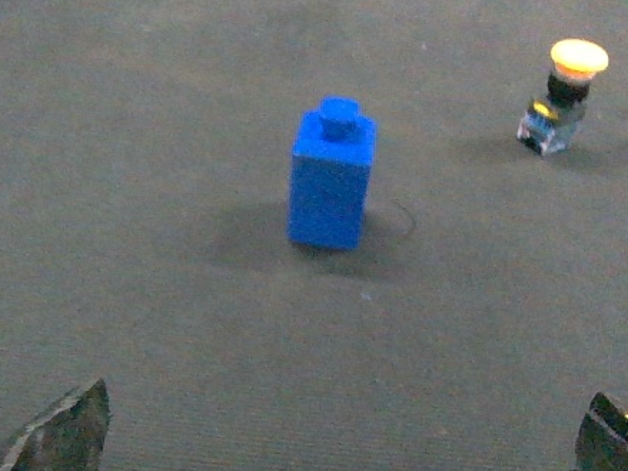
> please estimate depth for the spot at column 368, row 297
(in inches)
Approximately 13.9 inches
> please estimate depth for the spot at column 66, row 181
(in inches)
Approximately 16.4 inches
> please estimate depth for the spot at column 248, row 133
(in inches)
Approximately 18.7 inches
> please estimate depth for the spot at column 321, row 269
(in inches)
Approximately 14.4 inches
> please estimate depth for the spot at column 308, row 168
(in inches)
Approximately 13.3 inches
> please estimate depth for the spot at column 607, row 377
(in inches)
Approximately 12.6 inches
